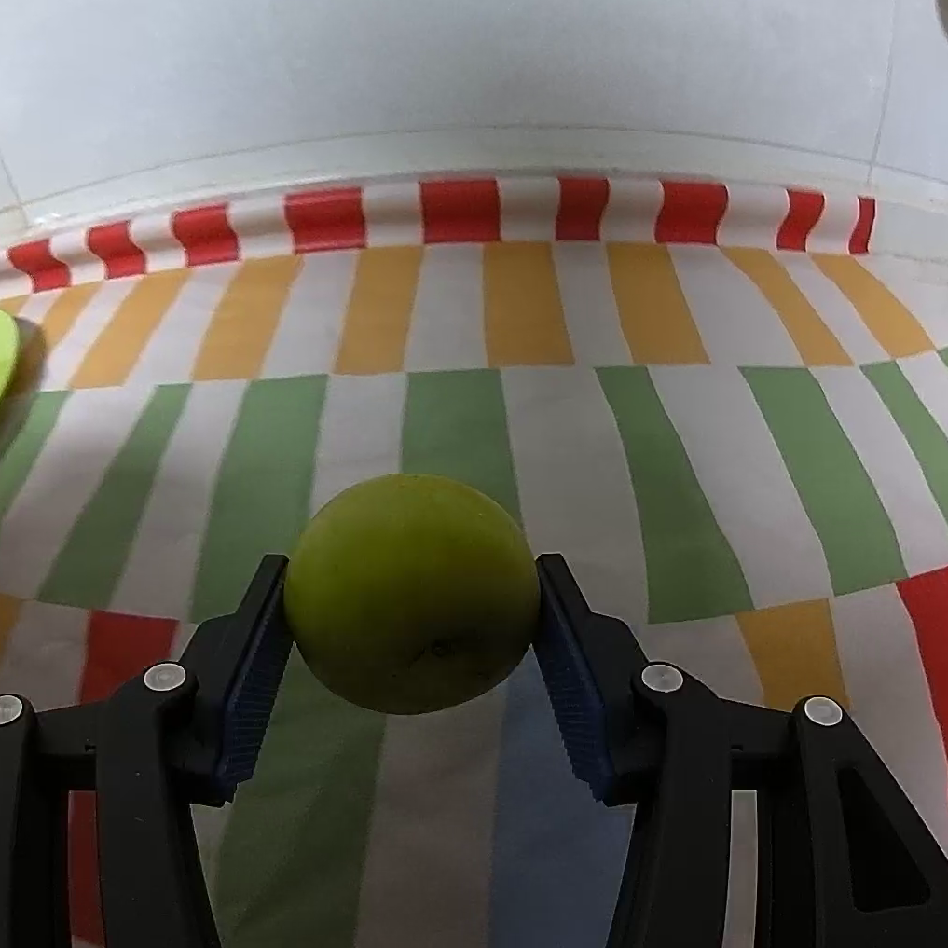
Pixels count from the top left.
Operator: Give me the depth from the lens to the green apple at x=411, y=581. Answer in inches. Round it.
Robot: 4 in.
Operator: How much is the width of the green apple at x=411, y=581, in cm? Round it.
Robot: 5 cm.
